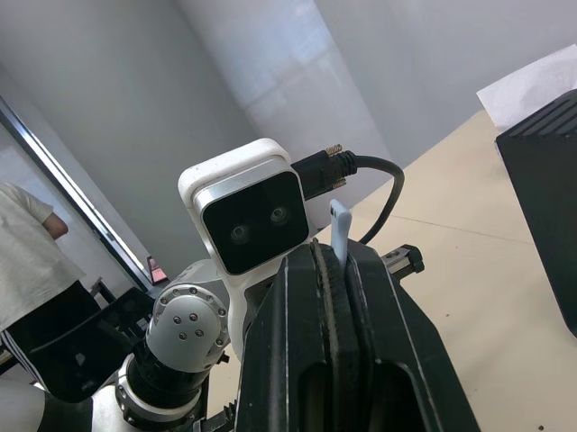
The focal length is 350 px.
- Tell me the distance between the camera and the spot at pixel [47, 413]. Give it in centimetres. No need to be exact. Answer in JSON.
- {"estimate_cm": 25}
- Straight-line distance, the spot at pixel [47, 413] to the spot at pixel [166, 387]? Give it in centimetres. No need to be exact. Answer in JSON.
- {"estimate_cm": 9}
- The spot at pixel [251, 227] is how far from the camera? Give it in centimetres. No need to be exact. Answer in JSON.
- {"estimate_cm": 14}
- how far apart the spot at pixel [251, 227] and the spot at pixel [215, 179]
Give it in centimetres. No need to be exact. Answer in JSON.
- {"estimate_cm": 2}
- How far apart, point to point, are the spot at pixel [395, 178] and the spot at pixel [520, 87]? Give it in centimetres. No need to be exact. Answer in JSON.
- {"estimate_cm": 32}
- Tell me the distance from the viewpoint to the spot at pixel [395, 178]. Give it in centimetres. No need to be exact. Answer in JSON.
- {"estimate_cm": 20}
